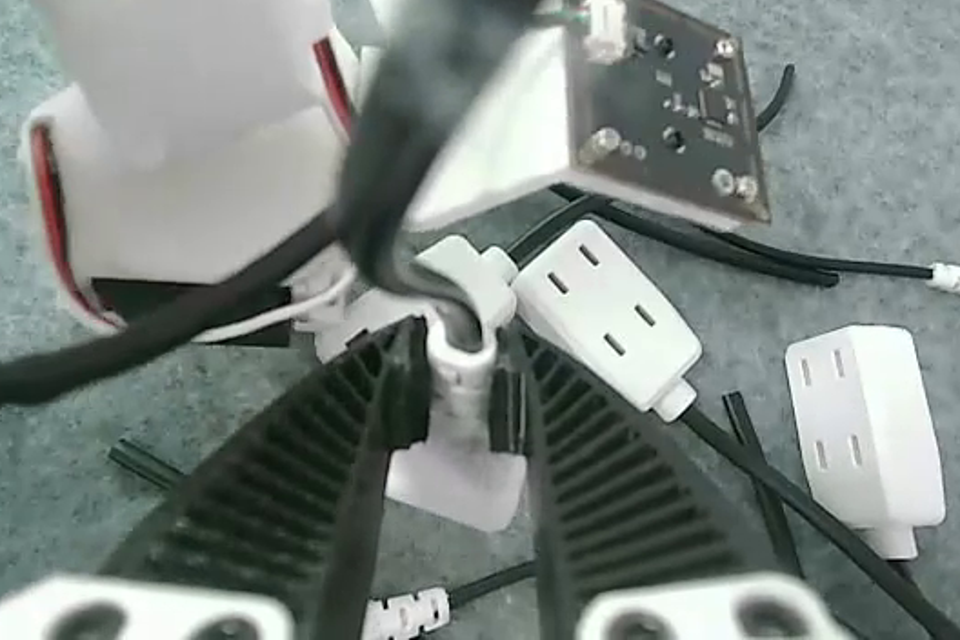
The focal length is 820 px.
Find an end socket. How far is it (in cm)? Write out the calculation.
Pixel: (855, 433)
Endpoints: (802, 461), (932, 430)
Apparent size = √((932 - 802)² + (461 - 430)²) = 134 px
Physical size ≈ 3.4 cm
Depth = focal length × physical size / apparent size = 820 × 3.4 / 134 = 20.8 cm
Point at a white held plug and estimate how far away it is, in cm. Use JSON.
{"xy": [460, 377], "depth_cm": 12.2}
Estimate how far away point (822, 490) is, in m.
0.219
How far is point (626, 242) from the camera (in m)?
0.250
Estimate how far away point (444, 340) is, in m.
0.122
